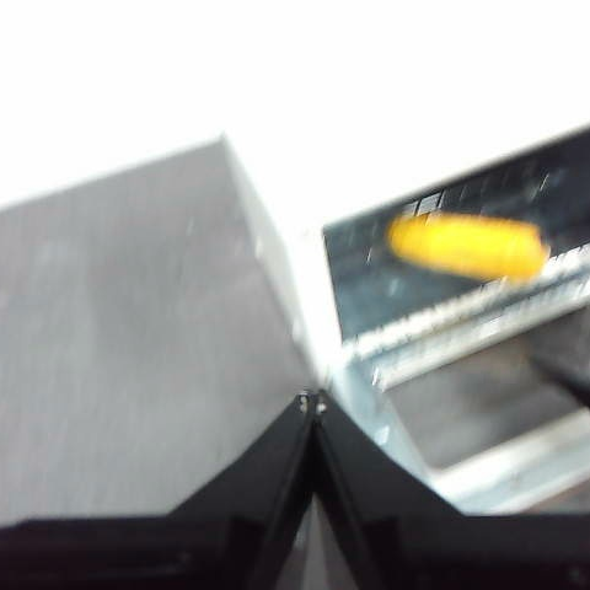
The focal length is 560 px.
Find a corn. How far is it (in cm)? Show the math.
Position in the image: (470, 246)
Edge pixels: (387, 237), (548, 255)
Apparent size = sqrt((548 - 387)^2 + (255 - 237)^2) = 162 px
Actual size: about 13.1 cm
Depth = focal length * actual size / apparent size = 560 * 13.1 / 162 = 45.3 cm
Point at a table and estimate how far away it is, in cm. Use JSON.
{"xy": [71, 346], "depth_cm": 60.9}
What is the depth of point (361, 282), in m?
0.554
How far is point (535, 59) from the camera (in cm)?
44.6
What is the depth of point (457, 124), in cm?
40.4
